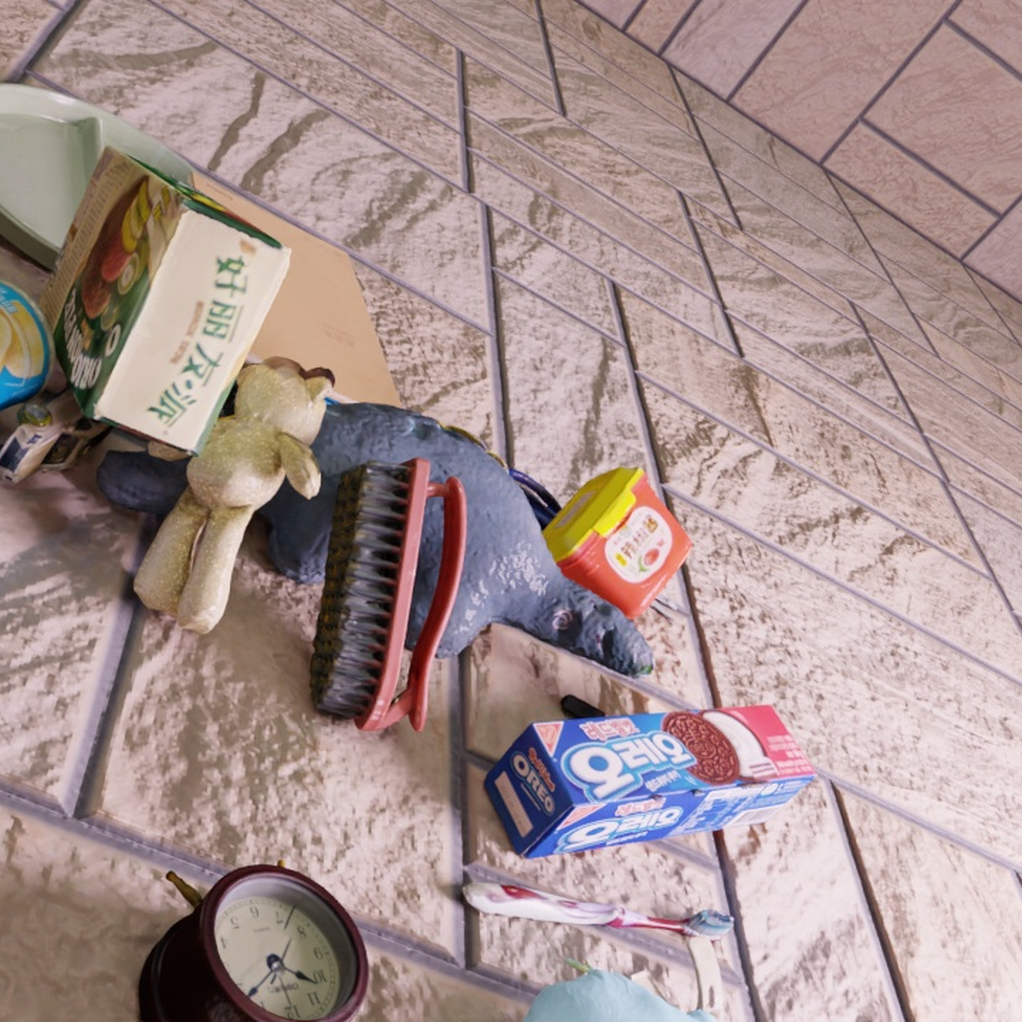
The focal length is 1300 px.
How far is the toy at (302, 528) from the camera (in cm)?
78.6
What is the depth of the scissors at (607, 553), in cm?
96.2
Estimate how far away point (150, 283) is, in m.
0.677
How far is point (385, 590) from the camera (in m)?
0.672
